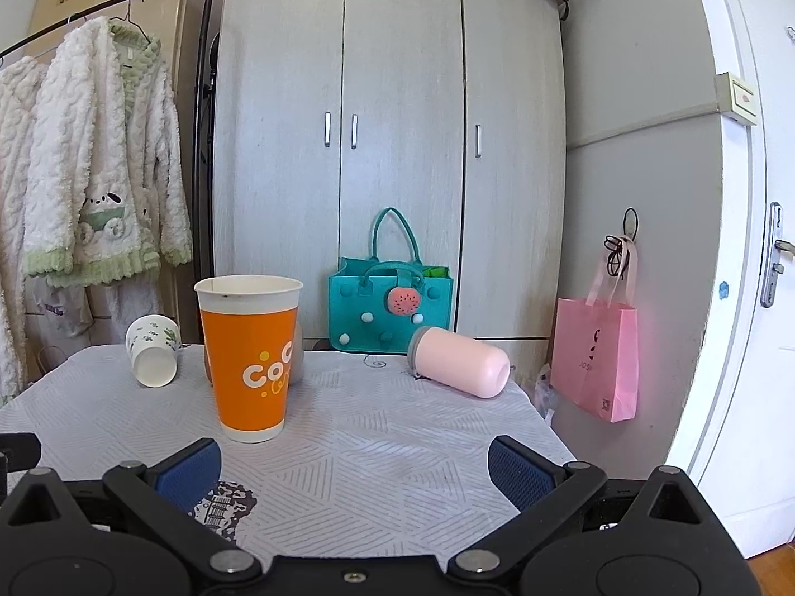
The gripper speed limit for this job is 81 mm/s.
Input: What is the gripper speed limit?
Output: The gripper speed limit is 81 mm/s.
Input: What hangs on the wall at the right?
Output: A pink bag
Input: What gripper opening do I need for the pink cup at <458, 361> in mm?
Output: About 59 mm.
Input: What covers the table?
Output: A light patterned tablecloth
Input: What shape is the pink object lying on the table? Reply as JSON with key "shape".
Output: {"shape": "cylinder"}
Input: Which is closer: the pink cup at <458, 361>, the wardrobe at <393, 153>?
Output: The pink cup.
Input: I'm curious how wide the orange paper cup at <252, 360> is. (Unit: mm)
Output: About 72 mm.
